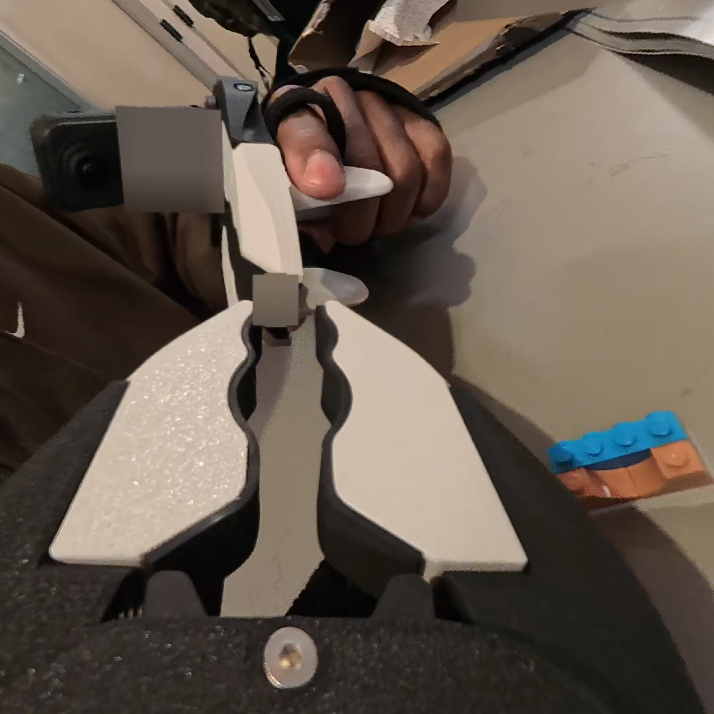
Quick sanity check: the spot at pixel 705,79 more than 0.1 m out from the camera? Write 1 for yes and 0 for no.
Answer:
1
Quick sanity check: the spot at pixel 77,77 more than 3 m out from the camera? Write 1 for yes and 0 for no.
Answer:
0
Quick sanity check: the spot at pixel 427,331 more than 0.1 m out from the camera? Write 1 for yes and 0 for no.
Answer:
1
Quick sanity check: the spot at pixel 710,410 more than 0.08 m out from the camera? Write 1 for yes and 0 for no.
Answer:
1
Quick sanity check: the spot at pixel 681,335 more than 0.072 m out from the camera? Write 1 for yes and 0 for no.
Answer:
1
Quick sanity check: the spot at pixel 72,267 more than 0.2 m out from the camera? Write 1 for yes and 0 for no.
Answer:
1
